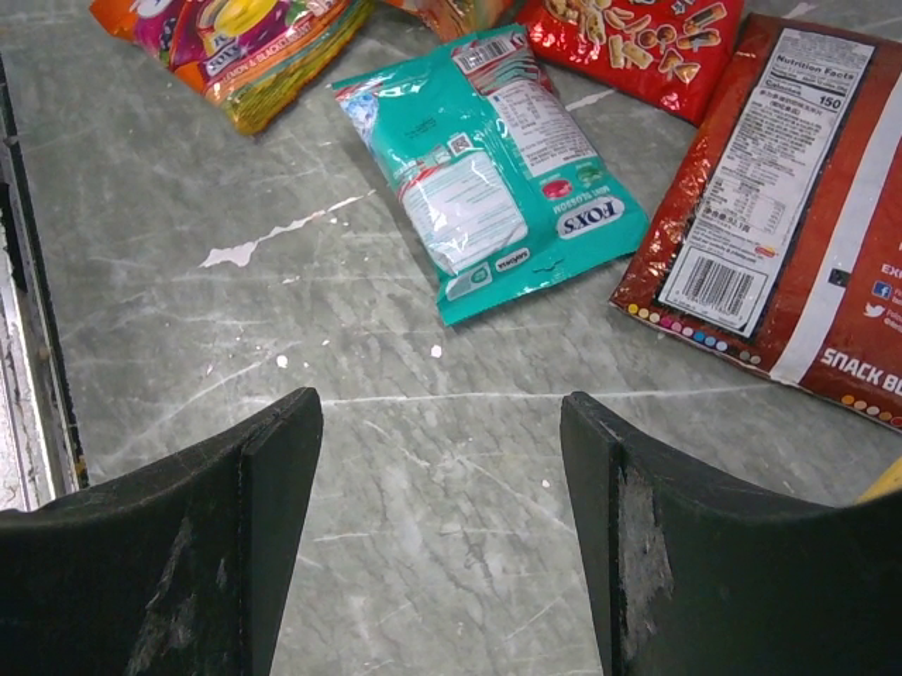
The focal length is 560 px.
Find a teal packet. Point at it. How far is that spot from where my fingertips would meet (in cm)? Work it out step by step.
Where the fingertips would meet: pixel (450, 396), depth ≈ 14.9 cm
Teal packet: pixel (512, 200), depth ≈ 31.8 cm
Forward = object depth - fingertip depth = 31.8 - 14.9 = 16.9 cm
Right of the fingertips ≈ 3.2 cm
Down from the fingertips ≈ -9.3 cm
Distance = √(forward² + right² + down²) = √(16.9² + 3.2² + (-9.3)²) = 19.6 cm
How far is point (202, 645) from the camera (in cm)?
7.9
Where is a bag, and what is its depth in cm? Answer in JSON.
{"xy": [765, 264], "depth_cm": 30.6}
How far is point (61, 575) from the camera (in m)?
0.052
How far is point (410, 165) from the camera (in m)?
0.326
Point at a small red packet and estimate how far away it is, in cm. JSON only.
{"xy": [663, 52], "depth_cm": 34.5}
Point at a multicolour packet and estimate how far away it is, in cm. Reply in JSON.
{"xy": [245, 52], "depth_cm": 36.5}
